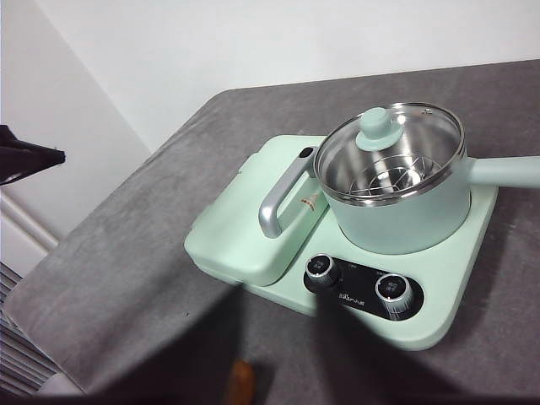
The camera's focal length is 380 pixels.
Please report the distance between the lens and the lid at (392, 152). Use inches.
Roughly 15.9 in from the viewpoint.
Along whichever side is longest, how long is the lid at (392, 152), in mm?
153 mm end to end.
